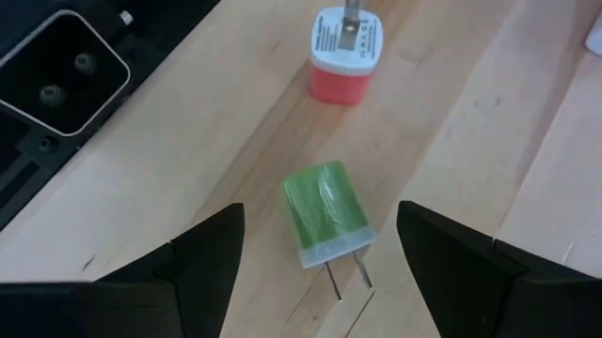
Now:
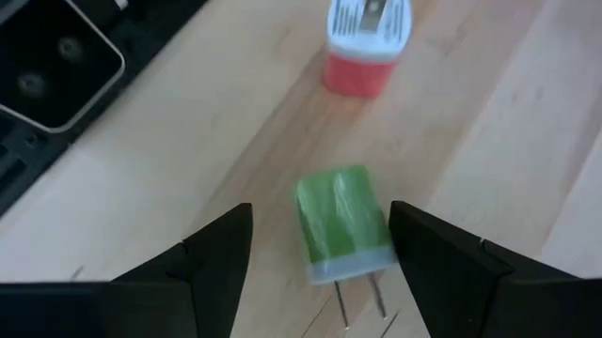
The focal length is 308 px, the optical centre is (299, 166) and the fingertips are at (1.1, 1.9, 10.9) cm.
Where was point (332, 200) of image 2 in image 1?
[317, 193]
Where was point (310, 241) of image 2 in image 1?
[302, 231]
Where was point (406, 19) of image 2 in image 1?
[379, 38]
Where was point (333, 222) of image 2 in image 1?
[319, 212]
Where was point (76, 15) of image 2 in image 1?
[90, 33]
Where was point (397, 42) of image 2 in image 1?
[371, 58]
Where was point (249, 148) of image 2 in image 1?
[243, 150]
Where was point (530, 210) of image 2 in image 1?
[490, 198]
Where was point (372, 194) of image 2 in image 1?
[350, 186]
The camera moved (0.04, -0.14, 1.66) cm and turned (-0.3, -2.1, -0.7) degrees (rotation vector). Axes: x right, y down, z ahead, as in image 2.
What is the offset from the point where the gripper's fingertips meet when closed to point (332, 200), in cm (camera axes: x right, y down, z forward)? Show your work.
Same point in image 1: (317, 193)
Lens distortion: small
Corrected for the turn = (317, 193) rotated by (0.3, 2.1, 0.7) degrees = (328, 192)
Parallax in y = 192 - 200 = -8 px, too small to triangulate
Estimated depth: about 9.7 cm
Right of the camera = (x - centre x) * depth / focal length = (332 - 299) * 9.7 / 308 = 1.0 cm
Down from the camera = (y - centre y) * depth / focal length = (200 - 166) * 9.7 / 308 = 1.1 cm
Offset = (right, down, depth) - fingertips = (1.0, 1.1, 9.7) - (1.1, 1.9, 10.9) = (-0.1, -0.8, -1.2) cm
Would the fingertips close on that exact spot? maybe
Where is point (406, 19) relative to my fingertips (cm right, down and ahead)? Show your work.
Same point in image 1: (379, 38)
Lens distortion: small
Corrected for the turn = (379, 38) rotated by (0.3, 2.1, 0.7) degrees = (393, 36)
Parallax in y = 36 - 19 = 17 px
Pixels from centre = 36 - 166 = -130 px
Depth = (focal length * move down - pixels from centre * move ahead) / parallax = (308 * (-0.14) - (-130) * 1.66) / 17 = (-43.12 - (-215.8)) / 17 = 172.68 / 17 = 10.2 cm
Right of the camera = (x - centre x) * depth / focal length = (406 - 299) * 10.2 / 308 = 3.5 cm
Down from the camera = (y - centre y) * depth / focal length = (19 - 166) * 10.2 / 308 = -4.9 cm
Offset = (right, down, depth) - fingertips = (3.5, -4.9, 10.2) - (1.1, 1.9, 10.9) = (2.4, -6.8, -0.7) cm
Would the fingertips close on that exact spot? no
